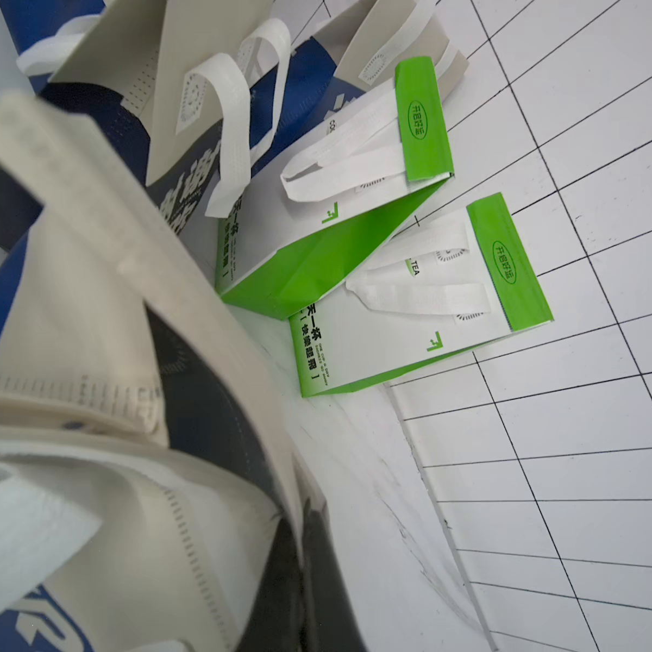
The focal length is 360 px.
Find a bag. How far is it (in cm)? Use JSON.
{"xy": [444, 293], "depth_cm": 33.1}
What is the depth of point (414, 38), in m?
0.346
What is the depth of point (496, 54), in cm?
43.1
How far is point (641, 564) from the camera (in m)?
0.430
